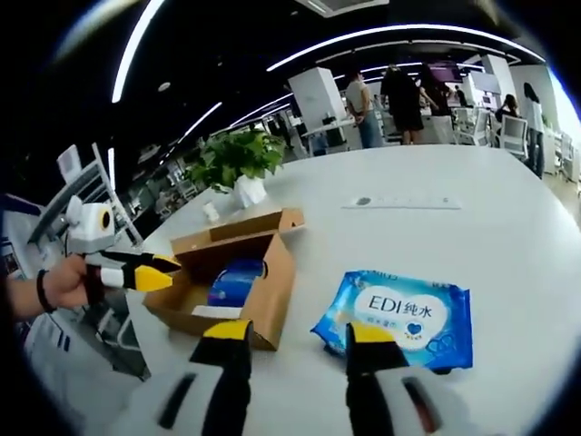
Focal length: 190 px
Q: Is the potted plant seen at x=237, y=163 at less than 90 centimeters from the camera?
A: yes
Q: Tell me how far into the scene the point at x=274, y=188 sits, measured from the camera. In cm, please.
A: 83
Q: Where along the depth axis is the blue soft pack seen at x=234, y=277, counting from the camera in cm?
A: 29
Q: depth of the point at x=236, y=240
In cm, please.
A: 33
